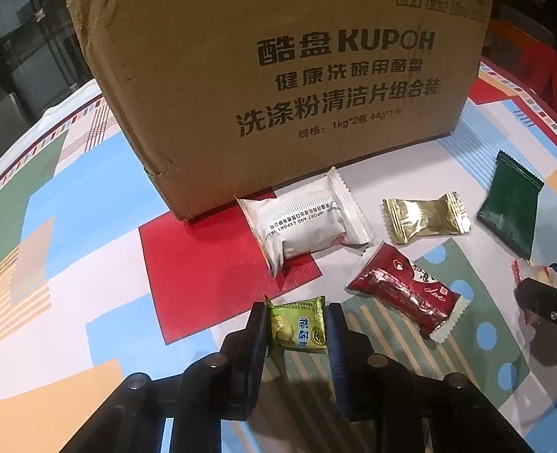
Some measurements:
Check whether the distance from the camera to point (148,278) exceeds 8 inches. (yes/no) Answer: No.
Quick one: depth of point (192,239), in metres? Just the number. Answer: 0.163
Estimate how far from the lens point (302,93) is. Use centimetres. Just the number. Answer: 11.9
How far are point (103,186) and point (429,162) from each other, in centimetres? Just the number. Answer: 27.5
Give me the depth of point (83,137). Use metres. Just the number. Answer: 0.269
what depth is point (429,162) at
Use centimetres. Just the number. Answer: 17.7
